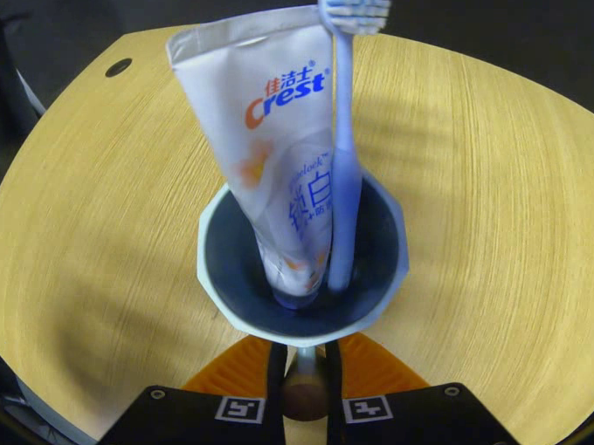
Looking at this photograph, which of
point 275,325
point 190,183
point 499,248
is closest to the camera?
point 275,325

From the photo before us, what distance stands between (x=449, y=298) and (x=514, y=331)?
67 mm

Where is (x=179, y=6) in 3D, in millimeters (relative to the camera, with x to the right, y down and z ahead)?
(-167, -335, 248)

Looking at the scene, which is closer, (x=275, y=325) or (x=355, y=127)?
(x=275, y=325)

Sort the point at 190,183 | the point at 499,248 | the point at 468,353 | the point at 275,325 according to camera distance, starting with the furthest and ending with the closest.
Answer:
1. the point at 190,183
2. the point at 499,248
3. the point at 468,353
4. the point at 275,325

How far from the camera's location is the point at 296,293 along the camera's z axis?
12.1 cm

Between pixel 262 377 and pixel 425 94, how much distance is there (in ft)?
0.856

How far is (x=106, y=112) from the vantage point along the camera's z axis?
9.59 inches

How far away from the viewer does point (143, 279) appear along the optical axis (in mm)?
178

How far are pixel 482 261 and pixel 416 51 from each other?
0.810 feet

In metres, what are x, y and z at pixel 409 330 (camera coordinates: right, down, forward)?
(0.069, 0.077, 0.152)

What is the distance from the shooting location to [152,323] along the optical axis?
16.6 centimetres

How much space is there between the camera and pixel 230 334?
161mm

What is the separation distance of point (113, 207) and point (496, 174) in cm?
31.5

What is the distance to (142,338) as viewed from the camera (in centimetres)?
16.3

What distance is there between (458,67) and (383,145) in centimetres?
15.9

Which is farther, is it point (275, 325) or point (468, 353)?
point (468, 353)

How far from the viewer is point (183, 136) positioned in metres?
0.217

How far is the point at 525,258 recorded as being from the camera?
0.506 ft

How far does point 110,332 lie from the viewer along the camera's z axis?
16.5 cm

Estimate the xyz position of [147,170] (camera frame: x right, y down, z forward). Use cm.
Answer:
(-12.7, -4.8, 20.9)

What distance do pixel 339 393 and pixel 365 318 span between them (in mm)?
34
